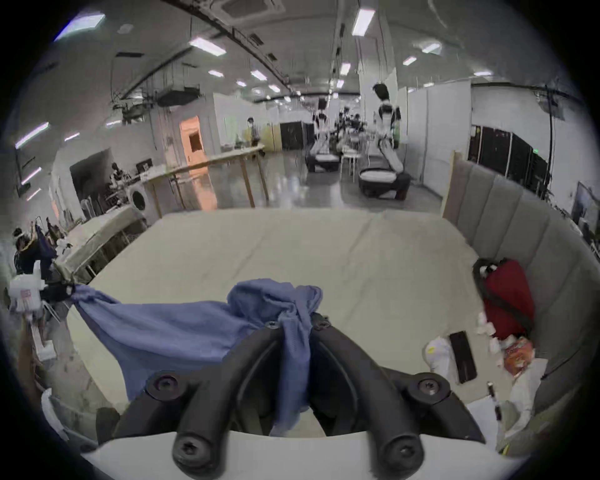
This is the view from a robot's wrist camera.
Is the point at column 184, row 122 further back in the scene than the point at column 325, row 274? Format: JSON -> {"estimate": true}
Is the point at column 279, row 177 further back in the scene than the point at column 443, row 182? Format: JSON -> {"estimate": true}
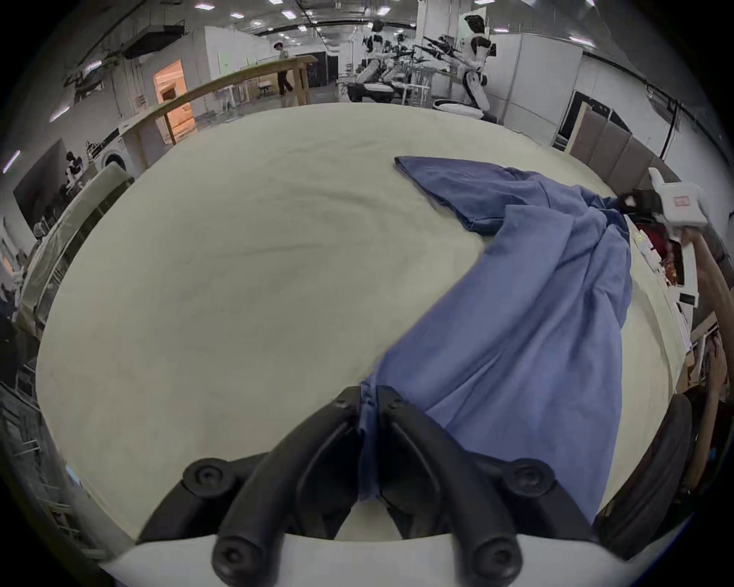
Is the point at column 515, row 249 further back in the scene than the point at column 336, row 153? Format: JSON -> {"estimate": false}
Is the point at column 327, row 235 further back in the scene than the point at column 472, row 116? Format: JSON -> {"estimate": false}
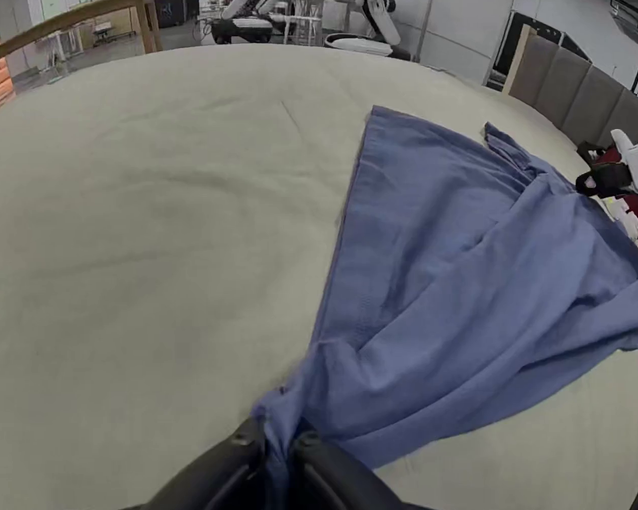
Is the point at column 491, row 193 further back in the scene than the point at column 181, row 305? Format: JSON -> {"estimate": true}
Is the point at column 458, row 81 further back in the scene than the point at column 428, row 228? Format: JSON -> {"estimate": true}
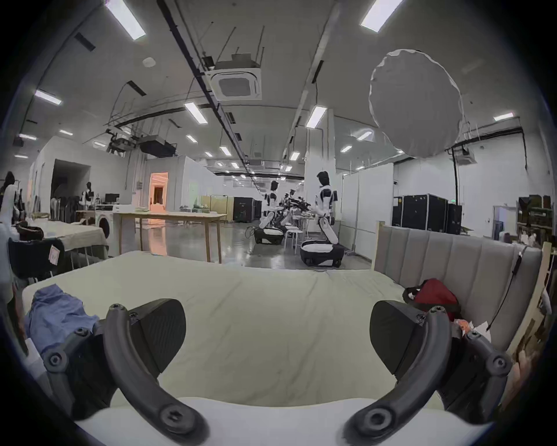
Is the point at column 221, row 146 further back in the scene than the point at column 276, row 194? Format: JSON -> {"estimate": true}
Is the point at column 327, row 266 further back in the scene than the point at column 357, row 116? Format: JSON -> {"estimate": false}
